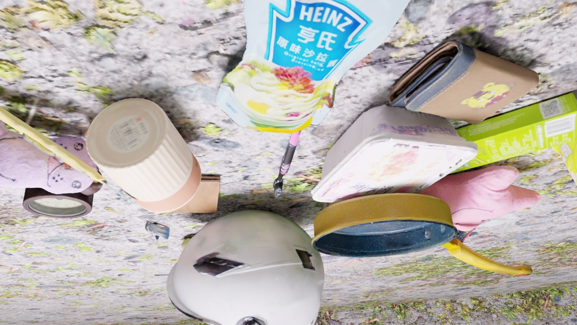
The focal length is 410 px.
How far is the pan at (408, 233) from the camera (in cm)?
60.1
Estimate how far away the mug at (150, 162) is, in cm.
43.1
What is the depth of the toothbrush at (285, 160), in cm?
54.3
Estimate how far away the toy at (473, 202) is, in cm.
63.3
